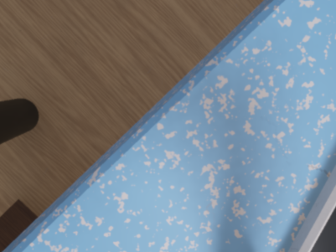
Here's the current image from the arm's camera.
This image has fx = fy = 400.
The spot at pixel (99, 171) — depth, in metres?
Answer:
0.110 metres.
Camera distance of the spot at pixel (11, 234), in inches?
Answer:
35.7 inches.
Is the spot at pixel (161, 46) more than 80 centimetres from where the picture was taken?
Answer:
Yep.
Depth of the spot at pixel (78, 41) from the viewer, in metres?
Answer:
1.024 metres.
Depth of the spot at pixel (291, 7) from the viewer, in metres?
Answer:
0.107 metres.
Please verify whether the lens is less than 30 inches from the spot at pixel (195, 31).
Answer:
Nope.
